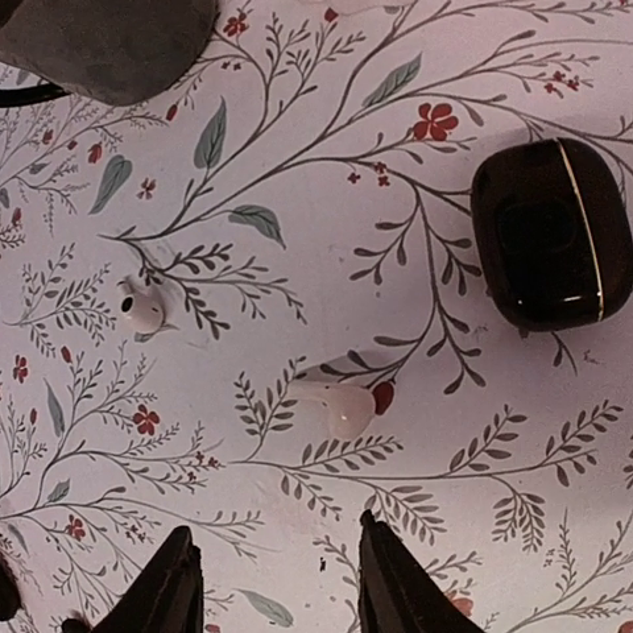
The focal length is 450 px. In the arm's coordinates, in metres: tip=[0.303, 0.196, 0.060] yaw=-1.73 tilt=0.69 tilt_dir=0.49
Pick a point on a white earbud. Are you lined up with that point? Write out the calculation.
White earbud: at (144, 313)
Where the gripper would land if it went straight down: (353, 480)
Error right in the picture ≈ -0.079 m
Error up in the picture ≈ 0.060 m
Picture right, in the arm's axes = (cos(yaw), sin(yaw)) = (cos(-1.73), sin(-1.73)) = (-0.159, -0.987)
Picture up, in the arm's axes = (-sin(yaw), cos(yaw)) = (0.987, -0.159)
Move = error right × picture right + error up × picture up = -0.079 × (-0.159, -0.987) + 0.060 × (0.987, -0.159) = (0.072, 0.068) m
Target = tip + move = (0.303, 0.196) + (0.072, 0.068) = (0.375, 0.264) m
Distance to move = √(0.072² + 0.068²) = 0.099 m
Lined up (within 0.02 m)? 0.099 ≥ 0.02, so no
